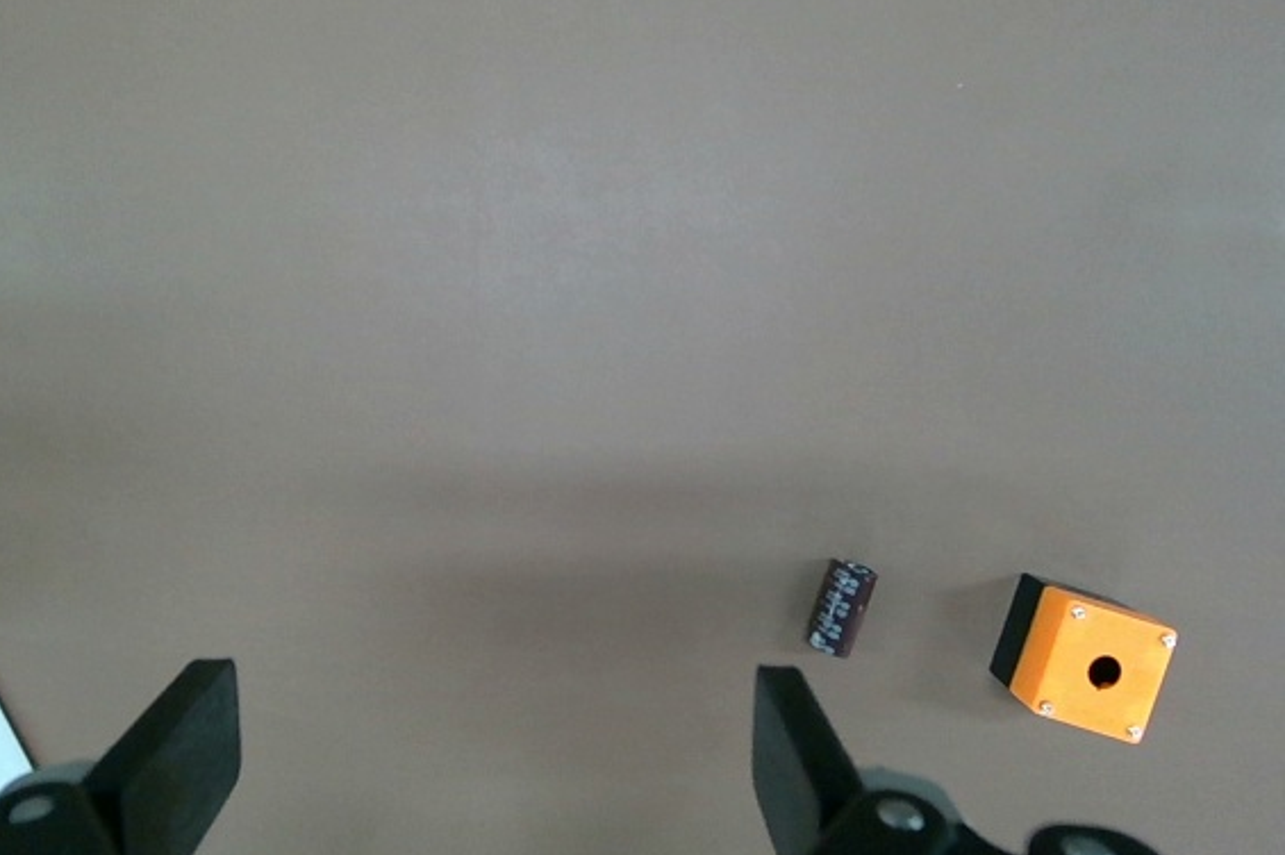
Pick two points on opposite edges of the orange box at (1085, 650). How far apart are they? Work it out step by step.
True size: about 8.3 cm
Edge pixels: (1060, 721), (1103, 601)
Apparent size = sqrt((1103 - 1060)^2 + (721 - 601)^2) = 127 px
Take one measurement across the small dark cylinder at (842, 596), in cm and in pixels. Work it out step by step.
True size: about 6.6 cm
Edge pixels: (824, 653), (854, 563)
Apparent size = sqrt((854 - 824)^2 + (653 - 563)^2) = 95 px
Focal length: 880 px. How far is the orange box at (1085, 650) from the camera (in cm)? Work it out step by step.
Distance from the camera = focal length * true size / apparent size = 880 * 8.3 / 127 = 57.5 cm
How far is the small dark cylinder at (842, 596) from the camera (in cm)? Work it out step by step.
Distance from the camera = focal length * true size / apparent size = 880 * 6.6 / 95 = 61.1 cm
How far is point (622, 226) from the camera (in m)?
0.611
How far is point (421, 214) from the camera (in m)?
0.615
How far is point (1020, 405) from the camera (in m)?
0.609
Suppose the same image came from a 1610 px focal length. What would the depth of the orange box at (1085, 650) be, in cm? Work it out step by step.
Distance from the camera = focal length * true size / apparent size = 1610 * 8.3 / 127 = 105.2 cm
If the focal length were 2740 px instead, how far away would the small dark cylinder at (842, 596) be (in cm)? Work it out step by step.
Distance from the camera = focal length * true size / apparent size = 2740 * 6.6 / 95 = 190.4 cm
